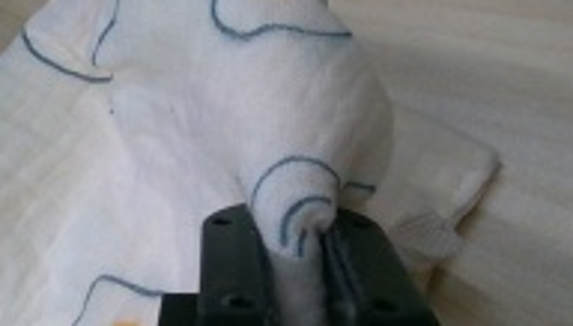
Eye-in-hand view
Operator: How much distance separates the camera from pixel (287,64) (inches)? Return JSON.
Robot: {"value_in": 4.2}
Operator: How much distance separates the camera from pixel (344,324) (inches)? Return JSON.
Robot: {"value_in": 3.2}
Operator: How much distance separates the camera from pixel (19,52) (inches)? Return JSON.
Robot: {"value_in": 6.8}
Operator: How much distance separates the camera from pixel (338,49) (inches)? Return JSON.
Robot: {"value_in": 4.3}
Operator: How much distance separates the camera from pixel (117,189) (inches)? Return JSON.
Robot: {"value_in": 5.8}
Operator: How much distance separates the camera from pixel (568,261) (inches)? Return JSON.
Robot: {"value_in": 5.0}
